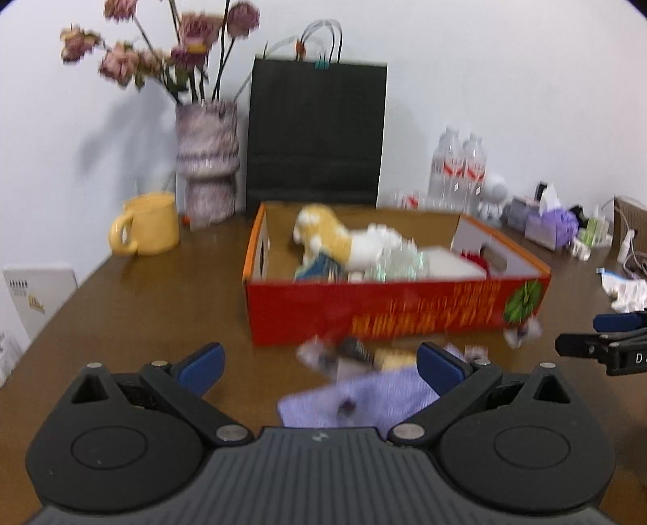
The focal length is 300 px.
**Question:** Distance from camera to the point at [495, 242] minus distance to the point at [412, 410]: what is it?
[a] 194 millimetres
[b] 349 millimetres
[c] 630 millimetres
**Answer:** [a] 194 millimetres

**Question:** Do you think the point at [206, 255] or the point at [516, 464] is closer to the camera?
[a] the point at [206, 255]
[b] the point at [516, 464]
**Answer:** [b] the point at [516, 464]

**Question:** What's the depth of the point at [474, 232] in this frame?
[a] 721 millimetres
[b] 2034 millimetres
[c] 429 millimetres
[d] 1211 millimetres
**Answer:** [c] 429 millimetres

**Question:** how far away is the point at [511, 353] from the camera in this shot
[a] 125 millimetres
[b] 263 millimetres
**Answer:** [b] 263 millimetres

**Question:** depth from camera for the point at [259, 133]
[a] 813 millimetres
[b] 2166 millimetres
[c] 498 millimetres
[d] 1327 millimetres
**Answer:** [c] 498 millimetres

